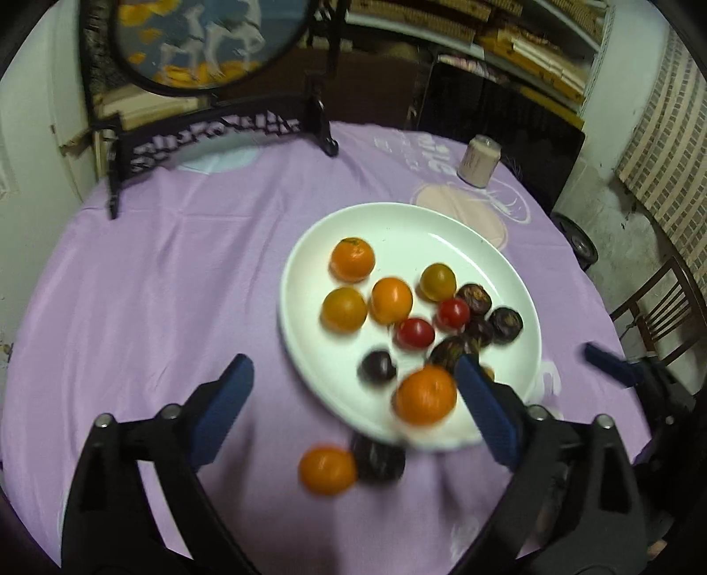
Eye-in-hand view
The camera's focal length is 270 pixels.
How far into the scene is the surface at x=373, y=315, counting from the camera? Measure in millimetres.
241 millimetres
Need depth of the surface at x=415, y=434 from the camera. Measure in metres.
0.163 metres
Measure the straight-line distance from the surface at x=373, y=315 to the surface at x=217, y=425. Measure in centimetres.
17.8 centimetres
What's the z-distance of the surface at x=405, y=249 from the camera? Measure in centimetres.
29.9 centimetres
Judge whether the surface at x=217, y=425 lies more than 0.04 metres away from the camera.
yes
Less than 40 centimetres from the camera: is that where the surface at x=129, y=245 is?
yes
